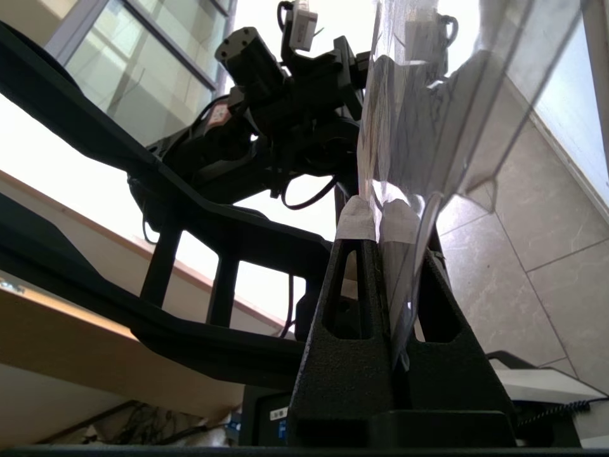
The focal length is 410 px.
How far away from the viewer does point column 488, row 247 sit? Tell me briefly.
Its depth is about 1.49 metres.
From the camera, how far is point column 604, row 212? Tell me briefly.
It's about 1.23 metres away.
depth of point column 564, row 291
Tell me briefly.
Roughly 1.23 metres from the viewpoint.
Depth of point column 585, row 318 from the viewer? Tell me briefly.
1.16 metres, roughly.
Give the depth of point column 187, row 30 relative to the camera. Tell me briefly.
Approximately 2.41 metres.
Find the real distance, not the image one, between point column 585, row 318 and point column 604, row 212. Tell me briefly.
They're about 0.35 metres apart.
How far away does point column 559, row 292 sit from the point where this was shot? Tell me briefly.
It's about 1.24 metres away.
